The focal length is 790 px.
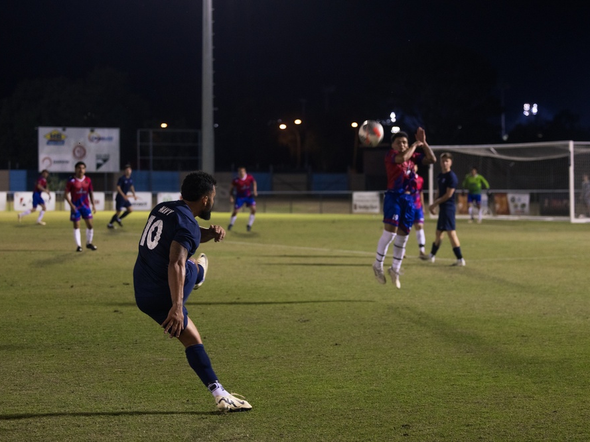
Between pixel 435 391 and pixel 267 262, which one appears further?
pixel 267 262

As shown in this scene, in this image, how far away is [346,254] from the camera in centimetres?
1804

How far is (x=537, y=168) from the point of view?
1602 inches

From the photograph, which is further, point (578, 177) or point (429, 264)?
point (578, 177)

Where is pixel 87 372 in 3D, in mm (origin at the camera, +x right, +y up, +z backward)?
(-1772, -1291, -6749)

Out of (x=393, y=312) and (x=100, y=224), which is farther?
(x=100, y=224)

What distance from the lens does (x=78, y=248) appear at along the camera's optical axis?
18.7 metres

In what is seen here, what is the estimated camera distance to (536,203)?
3747 cm

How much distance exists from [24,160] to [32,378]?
76.4 m

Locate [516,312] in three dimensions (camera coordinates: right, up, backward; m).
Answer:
(2.77, -1.15, -9.86)

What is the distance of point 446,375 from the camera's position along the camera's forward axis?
6592 mm

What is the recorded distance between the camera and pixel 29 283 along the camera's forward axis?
503 inches

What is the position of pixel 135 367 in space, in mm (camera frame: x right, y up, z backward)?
(-1396, -1280, -6902)

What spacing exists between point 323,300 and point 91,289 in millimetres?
3703

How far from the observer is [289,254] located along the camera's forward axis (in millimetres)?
18159

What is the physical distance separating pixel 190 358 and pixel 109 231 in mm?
21594

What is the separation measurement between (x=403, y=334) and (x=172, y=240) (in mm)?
3843

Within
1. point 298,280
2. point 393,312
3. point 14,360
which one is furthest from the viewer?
point 298,280

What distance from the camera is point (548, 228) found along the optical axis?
28140 mm

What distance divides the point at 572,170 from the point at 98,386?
28179mm

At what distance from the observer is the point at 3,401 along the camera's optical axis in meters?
5.77

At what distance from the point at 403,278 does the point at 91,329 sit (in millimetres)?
6243

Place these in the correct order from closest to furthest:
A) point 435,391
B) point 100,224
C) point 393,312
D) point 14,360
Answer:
point 435,391, point 14,360, point 393,312, point 100,224
